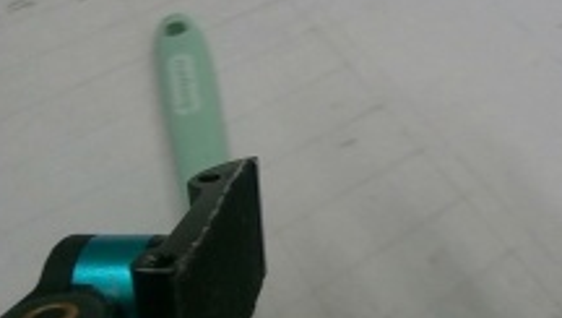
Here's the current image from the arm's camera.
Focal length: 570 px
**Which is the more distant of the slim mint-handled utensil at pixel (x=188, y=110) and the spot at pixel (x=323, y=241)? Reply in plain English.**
That would be the slim mint-handled utensil at pixel (x=188, y=110).

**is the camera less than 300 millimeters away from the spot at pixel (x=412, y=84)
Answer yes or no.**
yes

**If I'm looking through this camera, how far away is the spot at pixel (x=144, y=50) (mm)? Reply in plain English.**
Around 193 millimeters.

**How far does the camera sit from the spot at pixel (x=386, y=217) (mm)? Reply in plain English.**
It's roughly 150 millimeters from the lens.

